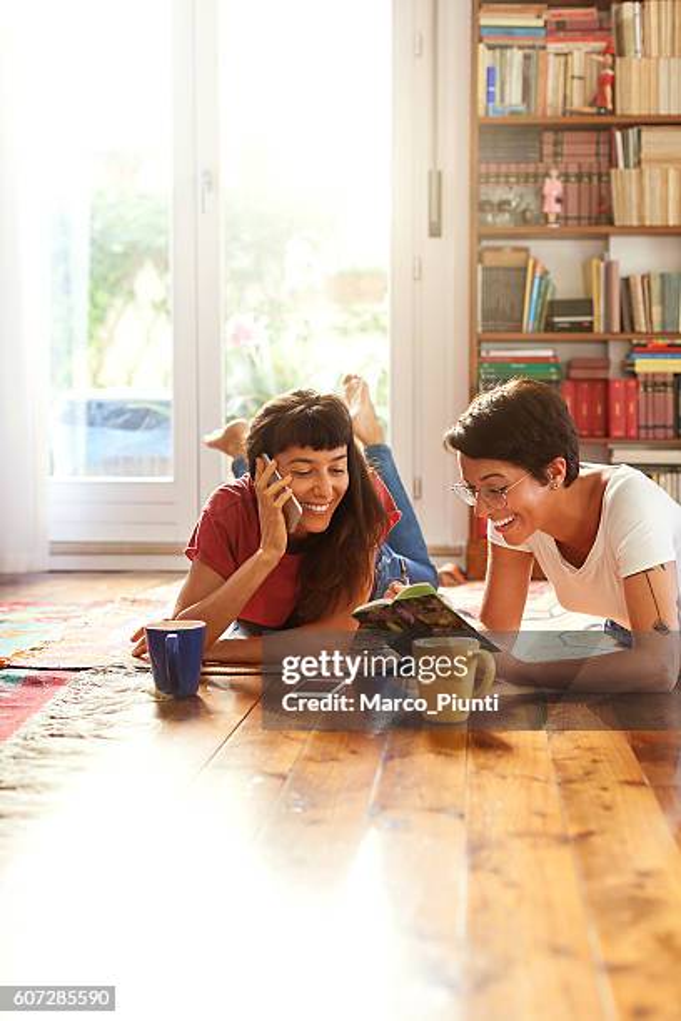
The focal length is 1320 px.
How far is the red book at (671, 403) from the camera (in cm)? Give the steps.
Edge pixels: (672, 374), (671, 439)
Actual size ≈ 24.4 cm
Apparent size = √((672 − 671)² + (439 − 374)²) = 65 px
Distance = focal length × actual size / apparent size = 1320 × 24.4 / 65 = 495.5 cm
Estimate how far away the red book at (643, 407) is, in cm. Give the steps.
Edge pixels: (644, 376), (645, 440)
Actual size ≈ 24.0 cm
Apparent size = √((645 − 644)² + (440 − 376)²) = 64 px
Distance = focal length × actual size / apparent size = 1320 × 24.0 / 64 = 495.0 cm
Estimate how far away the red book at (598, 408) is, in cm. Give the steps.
Edge pixels: (598, 379), (598, 437)
Actual size ≈ 21.7 cm
Apparent size = 437 − 379 = 58 px
Distance = focal length × actual size / apparent size = 1320 × 21.7 / 58 = 493.9 cm
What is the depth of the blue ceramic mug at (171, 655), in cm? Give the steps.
Edge pixels: (175, 620), (175, 699)
Actual size ≈ 10.2 cm
Apparent size = 699 − 620 = 79 px
Distance = focal length × actual size / apparent size = 1320 × 10.2 / 79 = 170.4 cm
